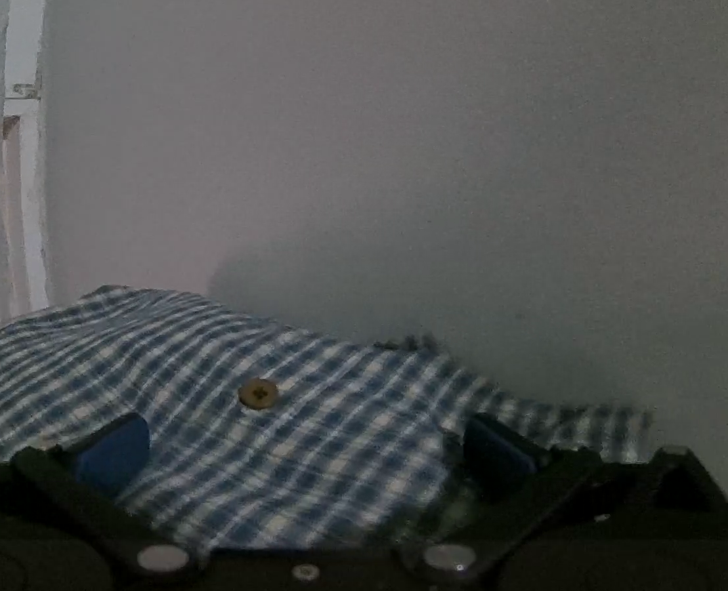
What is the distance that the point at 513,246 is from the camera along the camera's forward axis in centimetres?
20.1

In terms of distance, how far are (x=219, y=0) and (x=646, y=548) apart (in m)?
0.321

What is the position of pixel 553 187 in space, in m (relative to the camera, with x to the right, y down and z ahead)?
(0.079, -0.044, 0.188)

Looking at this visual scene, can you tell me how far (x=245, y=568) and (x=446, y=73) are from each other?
0.671ft

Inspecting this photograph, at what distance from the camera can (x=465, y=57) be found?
0.193 meters

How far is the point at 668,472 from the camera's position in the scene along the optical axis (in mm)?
79

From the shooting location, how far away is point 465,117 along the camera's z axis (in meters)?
0.201

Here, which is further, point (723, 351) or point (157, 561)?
point (723, 351)

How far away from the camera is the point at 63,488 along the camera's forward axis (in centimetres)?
6.8

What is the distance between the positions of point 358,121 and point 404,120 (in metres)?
0.024

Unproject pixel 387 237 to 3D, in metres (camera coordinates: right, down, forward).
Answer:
(0.011, -0.027, 0.230)

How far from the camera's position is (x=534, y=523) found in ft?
0.223

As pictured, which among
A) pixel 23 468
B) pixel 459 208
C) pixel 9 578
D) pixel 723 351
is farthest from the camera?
pixel 459 208

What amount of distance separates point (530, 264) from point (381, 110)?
0.322ft

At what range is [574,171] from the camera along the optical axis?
0.599ft

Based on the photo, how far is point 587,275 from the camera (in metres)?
0.187

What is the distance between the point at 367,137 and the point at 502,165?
0.067 m

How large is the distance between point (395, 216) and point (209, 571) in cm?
19.2

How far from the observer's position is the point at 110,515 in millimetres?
63

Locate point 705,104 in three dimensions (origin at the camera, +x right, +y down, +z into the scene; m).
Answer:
(0.135, -0.073, 0.144)

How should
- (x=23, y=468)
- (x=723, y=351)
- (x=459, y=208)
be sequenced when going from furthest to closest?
(x=459, y=208) → (x=723, y=351) → (x=23, y=468)

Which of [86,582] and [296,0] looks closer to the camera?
[86,582]

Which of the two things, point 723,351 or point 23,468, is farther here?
point 723,351
